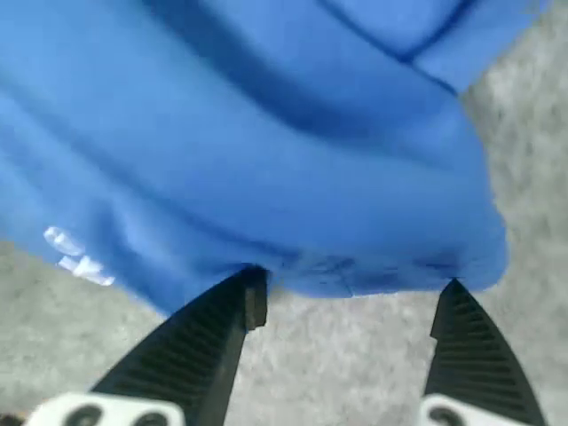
What's the distance to point (51, 327) from the camera position (cm)? Digits only. 19.3
In terms of distance from the camera, does point (41, 372) exceed point (162, 383)? (Y/N) Y.
Does point (296, 299) or point (542, 135) sit farther from the camera? point (296, 299)
How much more distant than point (473, 391) is point (428, 358) (cm)? Digits only. 11.2
need distance point (51, 327) to point (542, 135)
[cm] Digits only. 22.1
